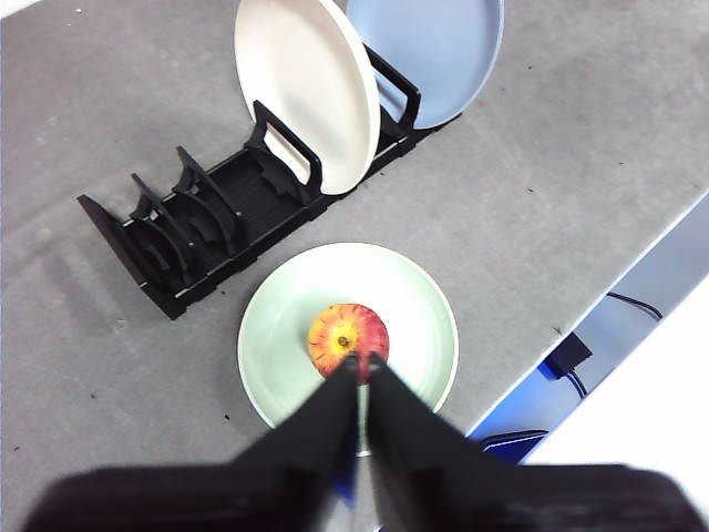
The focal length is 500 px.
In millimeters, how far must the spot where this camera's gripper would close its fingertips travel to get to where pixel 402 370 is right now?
343

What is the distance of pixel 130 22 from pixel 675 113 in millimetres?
700

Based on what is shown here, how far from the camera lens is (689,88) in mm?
621

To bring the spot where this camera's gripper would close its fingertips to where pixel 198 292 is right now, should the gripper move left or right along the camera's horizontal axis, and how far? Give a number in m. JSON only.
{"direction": "left", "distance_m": 0.160}

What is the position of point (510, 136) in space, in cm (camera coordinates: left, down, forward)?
(-17.2, -15.2, 58.8)

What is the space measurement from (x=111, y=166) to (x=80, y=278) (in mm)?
138

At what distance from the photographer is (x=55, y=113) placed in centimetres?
60.3

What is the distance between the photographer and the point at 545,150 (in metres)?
0.580

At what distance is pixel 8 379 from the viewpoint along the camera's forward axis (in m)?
0.466

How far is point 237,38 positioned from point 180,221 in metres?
0.193

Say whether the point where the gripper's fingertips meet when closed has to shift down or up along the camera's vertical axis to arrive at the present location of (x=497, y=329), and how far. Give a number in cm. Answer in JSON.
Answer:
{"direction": "down", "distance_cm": 3.4}

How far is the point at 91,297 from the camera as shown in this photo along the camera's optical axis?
19.75 inches

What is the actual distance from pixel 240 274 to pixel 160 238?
0.087m

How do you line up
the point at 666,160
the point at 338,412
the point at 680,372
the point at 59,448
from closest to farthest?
the point at 338,412 → the point at 59,448 → the point at 680,372 → the point at 666,160

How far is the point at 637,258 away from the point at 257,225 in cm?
39.4

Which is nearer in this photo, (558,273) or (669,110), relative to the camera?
(558,273)

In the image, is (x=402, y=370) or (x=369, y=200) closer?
(x=402, y=370)

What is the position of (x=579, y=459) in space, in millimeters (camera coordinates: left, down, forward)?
(-191, 169, 445)

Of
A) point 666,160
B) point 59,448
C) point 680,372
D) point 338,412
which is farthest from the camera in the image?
point 666,160

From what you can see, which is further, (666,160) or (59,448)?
(666,160)

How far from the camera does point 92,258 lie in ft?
1.706

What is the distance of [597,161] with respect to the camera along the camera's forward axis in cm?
57.3

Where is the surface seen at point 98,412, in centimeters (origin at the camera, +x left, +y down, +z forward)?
(23.8, 13.1, 45.5)

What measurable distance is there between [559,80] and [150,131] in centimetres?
49.9

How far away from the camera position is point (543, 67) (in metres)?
0.635

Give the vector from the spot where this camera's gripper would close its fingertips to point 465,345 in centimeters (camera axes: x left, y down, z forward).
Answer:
(-9.9, 4.8, 35.0)

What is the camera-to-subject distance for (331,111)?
0.483m
